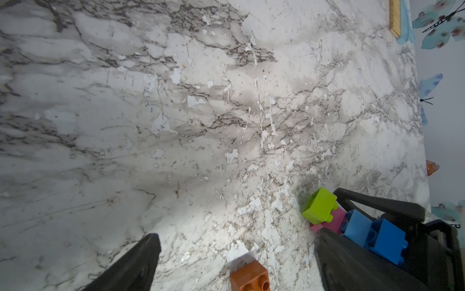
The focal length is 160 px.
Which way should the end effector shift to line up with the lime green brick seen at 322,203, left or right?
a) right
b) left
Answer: a
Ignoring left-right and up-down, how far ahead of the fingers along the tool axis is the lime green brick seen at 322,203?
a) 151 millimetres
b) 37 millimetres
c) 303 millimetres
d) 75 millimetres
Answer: d
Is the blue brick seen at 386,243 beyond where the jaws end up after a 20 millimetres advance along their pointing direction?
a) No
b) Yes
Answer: b
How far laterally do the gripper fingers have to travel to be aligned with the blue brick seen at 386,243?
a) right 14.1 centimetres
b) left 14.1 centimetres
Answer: a
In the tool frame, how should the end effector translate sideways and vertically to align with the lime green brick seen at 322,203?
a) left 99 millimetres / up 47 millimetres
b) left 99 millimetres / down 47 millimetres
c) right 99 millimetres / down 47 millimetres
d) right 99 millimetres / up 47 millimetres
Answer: c
